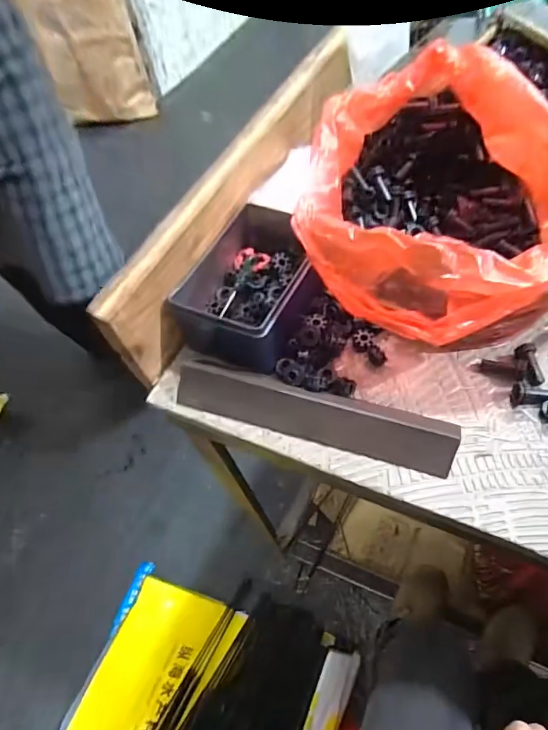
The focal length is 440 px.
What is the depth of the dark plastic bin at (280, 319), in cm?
43.1
